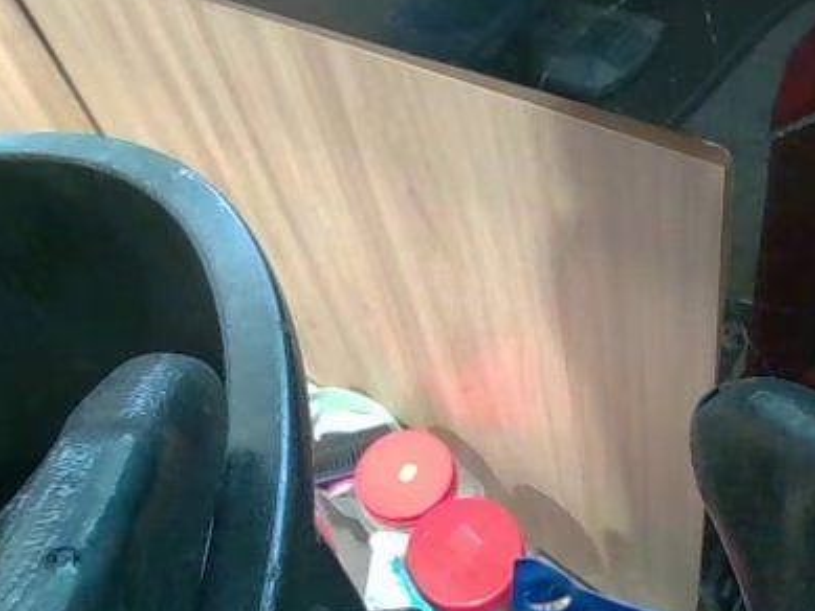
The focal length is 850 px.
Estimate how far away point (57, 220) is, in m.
0.23
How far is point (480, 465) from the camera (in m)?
0.95
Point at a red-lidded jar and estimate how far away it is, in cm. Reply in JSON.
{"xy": [464, 547], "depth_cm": 81.7}
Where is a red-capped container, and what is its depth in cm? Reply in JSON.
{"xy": [409, 467], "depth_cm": 88.2}
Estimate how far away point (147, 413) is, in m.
0.08
